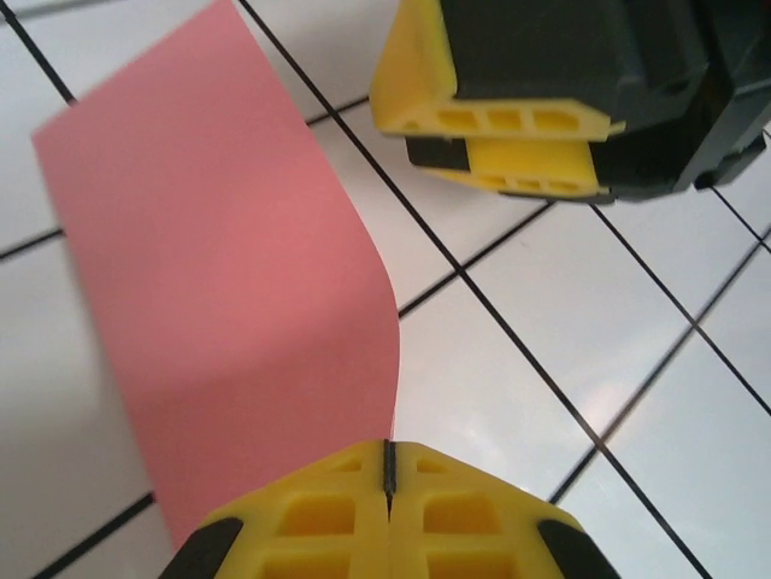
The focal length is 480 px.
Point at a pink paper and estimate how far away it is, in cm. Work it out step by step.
Location: (234, 278)
Endpoints: (93, 313), (354, 211)
Size in the image = √((354 - 93)² + (313 - 211)²) = 280 px
True size ≈ 11.1 cm
Depth = focal length · true size / size in the image = 480 · 11.1 / 280 = 19.0 cm
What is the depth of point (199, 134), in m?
0.208
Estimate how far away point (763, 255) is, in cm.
30.0
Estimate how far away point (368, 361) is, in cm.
19.1
